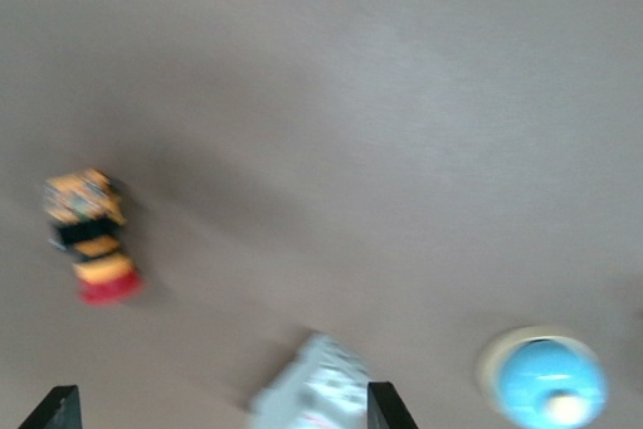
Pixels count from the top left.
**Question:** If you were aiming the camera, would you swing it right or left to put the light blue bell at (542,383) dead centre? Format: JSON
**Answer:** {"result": "right"}

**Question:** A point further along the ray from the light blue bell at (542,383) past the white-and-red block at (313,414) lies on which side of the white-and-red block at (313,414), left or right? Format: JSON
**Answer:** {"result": "left"}

